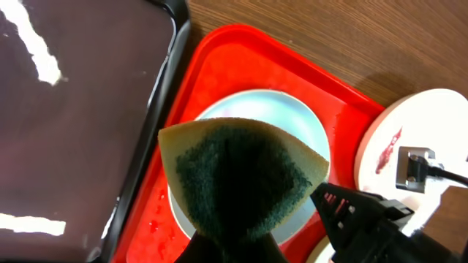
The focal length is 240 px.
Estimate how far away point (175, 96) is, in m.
0.22
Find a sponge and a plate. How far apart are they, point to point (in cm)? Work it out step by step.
Sponge: at (244, 172), depth ≈ 7.4 cm
Plate: at (268, 106), depth ≈ 25.4 cm
Gap in the image plane ≈ 5.2 cm
Depth gap = 25.4 - 7.4 = 18.0 cm
Distance = √(gap in the image plane² + depth gap²) = √(5.2² + 18.0²) = 18.7 cm
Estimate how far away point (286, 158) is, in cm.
7.3
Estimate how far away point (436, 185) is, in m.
0.20
